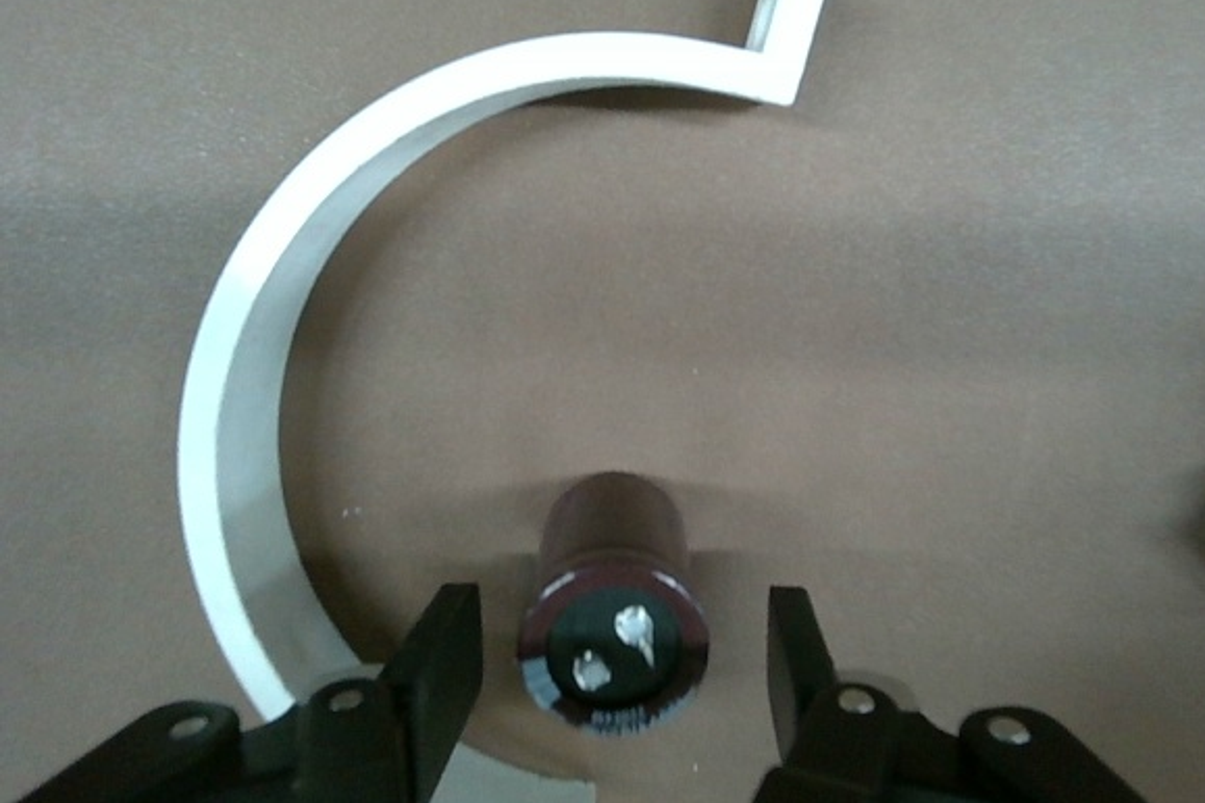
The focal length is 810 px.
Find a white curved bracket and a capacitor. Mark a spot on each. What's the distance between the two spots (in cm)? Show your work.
White curved bracket: at (284, 648), depth ~ 14.7 cm
Capacitor: at (612, 641), depth ~ 12.6 cm
Gap across the image ~ 6.3 cm
Depth gap = 14.7 - 12.6 = 2.1 cm
Total distance = sqrt(gap across the image**2 + depth gap**2) = sqrt(6.3**2 + 2.1**2) = 6.6 cm
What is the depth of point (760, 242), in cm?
16.1
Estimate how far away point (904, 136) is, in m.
0.159
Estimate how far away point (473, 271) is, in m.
0.158
